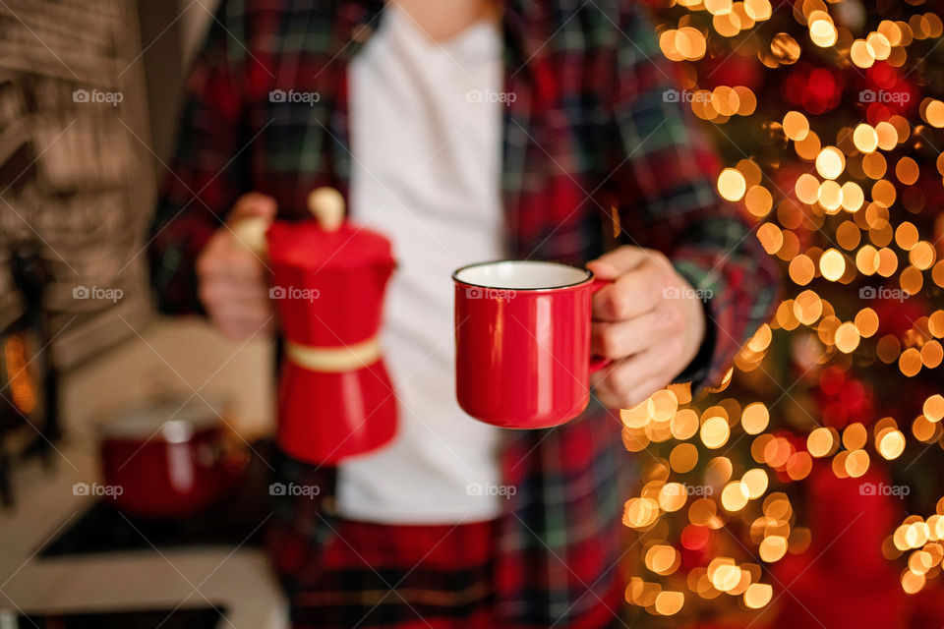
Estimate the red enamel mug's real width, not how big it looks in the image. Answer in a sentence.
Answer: It measures about 8.2 centimetres.
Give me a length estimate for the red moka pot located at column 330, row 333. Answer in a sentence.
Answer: I make the red moka pot located at column 330, row 333 about 21.3 centimetres.
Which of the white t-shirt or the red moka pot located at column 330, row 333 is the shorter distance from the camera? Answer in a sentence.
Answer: The red moka pot is closer.
